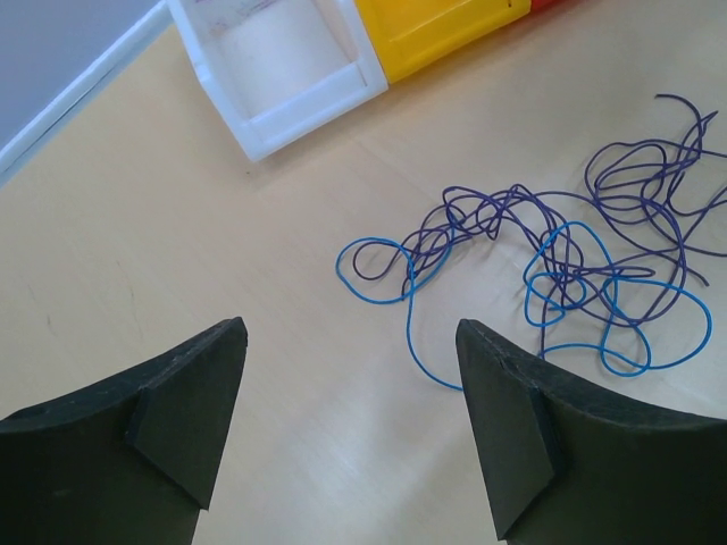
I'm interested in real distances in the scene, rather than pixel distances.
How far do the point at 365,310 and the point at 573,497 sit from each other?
0.834 ft

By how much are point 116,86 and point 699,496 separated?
0.52 meters

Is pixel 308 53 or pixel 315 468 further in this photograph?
pixel 308 53

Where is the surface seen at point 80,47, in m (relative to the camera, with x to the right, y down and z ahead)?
(-0.282, -0.228, 0.432)

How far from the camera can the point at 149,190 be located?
0.39 meters

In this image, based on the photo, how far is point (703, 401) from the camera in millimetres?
263

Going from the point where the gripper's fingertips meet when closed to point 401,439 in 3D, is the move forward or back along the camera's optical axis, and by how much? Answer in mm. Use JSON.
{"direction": "forward", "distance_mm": 141}

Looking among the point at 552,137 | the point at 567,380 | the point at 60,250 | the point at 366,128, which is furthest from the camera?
the point at 60,250

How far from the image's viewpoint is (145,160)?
0.40 metres

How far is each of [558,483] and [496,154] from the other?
0.973ft

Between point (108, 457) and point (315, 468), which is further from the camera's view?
point (315, 468)

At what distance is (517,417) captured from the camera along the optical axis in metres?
0.09

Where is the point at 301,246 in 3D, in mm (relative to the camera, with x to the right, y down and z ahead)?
(-50, -25, 344)

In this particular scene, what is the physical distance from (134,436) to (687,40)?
1.398 feet

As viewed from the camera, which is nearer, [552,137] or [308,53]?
[552,137]

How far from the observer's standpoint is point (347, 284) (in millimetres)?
327

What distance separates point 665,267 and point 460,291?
13.2 centimetres

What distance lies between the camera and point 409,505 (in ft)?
0.92

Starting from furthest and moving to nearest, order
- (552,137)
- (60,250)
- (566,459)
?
(60,250) → (552,137) → (566,459)

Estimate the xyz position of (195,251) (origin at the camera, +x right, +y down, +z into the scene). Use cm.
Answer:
(-13.9, -2.2, 36.1)

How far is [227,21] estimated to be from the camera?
410mm

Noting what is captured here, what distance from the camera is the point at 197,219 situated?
1.213 feet

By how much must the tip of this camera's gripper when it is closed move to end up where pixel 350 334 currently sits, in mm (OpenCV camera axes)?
(-6, 23, 168)

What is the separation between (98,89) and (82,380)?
0.963ft

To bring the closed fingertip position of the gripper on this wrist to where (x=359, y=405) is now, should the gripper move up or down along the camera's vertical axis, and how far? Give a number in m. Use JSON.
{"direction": "down", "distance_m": 0.070}

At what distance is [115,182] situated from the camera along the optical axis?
15.70 inches

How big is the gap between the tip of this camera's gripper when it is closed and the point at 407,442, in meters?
0.17
